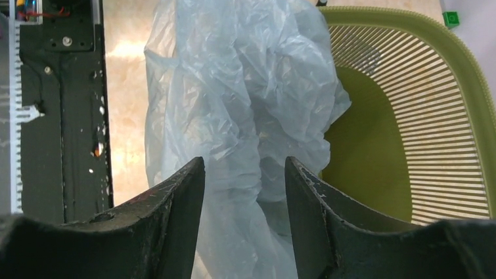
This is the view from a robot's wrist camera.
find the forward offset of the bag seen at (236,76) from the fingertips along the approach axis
47 mm more.
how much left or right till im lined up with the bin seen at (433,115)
Probably 187 mm to the right.
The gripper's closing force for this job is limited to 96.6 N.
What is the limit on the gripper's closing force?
The closing force is limited to 96.6 N.
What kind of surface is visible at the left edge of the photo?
A dark surface with small items on it, next to a pale floor or tabletop
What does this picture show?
A gripper's two dark fingers are over a crumpled, translucent plastic bag beside an olive-green bin or basket with a slotted rim.
